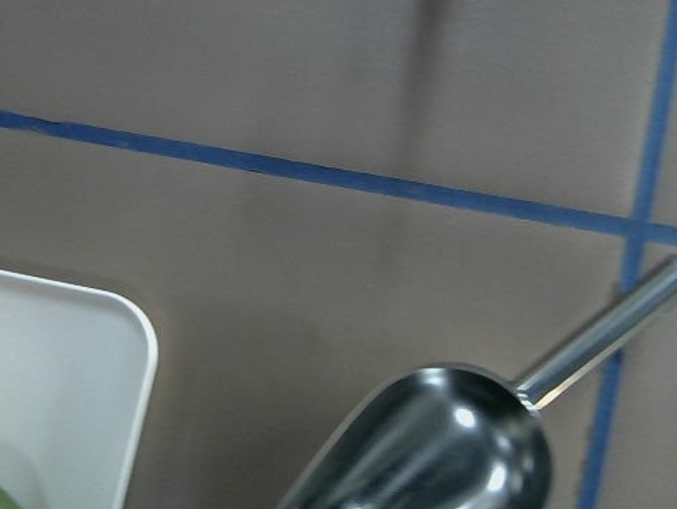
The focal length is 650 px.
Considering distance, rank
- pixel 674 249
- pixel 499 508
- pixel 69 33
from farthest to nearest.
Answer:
pixel 69 33 → pixel 674 249 → pixel 499 508

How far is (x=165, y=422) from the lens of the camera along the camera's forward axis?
14.20 inches

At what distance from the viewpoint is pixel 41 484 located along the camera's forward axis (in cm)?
35.9

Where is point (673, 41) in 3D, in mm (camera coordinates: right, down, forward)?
(183, -116, 358)

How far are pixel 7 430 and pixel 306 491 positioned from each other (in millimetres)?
175

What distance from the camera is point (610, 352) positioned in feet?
0.99

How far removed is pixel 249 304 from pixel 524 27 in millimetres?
217

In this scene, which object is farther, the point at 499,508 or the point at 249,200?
the point at 249,200

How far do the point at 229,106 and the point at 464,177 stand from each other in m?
0.14

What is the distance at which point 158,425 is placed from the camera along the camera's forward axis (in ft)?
1.18

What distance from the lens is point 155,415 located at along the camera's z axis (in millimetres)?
361

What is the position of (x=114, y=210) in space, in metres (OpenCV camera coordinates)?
(-0.129, -0.025, 0.370)

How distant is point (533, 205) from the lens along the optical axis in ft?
1.17

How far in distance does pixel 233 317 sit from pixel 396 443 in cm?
11.3

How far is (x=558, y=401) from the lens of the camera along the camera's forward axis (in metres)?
0.35

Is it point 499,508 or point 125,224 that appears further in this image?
point 125,224

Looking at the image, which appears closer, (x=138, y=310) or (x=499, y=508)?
(x=499, y=508)

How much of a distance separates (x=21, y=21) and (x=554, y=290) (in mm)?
344

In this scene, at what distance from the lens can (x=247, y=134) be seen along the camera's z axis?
368 millimetres

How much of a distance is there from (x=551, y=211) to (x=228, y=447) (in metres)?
0.22

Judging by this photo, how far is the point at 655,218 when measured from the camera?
35.2cm

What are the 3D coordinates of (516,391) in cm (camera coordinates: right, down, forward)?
(8.3, 6.4, 30.6)

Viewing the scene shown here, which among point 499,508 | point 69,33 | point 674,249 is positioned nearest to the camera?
point 499,508
